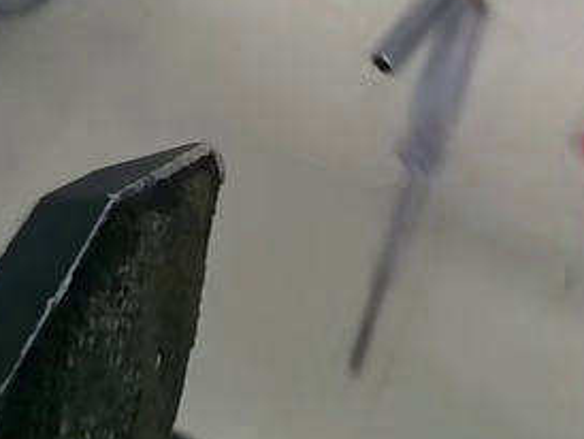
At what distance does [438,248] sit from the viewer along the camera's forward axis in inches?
8.73

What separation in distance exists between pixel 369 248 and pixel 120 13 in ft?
0.400

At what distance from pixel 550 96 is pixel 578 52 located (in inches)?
0.86

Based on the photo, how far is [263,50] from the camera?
0.267m

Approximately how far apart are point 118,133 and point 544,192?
12.5 cm

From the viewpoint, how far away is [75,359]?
68 millimetres

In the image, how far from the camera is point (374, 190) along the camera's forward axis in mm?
234

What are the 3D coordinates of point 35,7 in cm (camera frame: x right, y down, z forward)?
(-8.5, -7.1, 28.5)

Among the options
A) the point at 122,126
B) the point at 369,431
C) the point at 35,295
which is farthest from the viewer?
the point at 122,126

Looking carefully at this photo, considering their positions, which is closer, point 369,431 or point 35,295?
point 35,295

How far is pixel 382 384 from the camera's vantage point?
0.679 ft

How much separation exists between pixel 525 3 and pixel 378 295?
4.63 inches

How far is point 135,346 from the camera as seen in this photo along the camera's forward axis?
0.077m

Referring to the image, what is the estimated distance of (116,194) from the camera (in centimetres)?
7.7

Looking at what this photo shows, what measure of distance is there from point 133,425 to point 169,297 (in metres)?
0.014

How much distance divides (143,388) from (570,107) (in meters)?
0.194

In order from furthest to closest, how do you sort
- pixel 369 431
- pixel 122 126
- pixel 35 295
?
pixel 122 126, pixel 369 431, pixel 35 295

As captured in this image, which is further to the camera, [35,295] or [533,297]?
[533,297]

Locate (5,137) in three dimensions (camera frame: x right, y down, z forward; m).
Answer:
(-0.083, -0.025, 0.257)

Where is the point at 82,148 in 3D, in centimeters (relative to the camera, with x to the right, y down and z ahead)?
(-6.0, -2.1, 25.2)

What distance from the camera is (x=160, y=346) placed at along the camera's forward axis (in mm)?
84

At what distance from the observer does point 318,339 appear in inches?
8.45
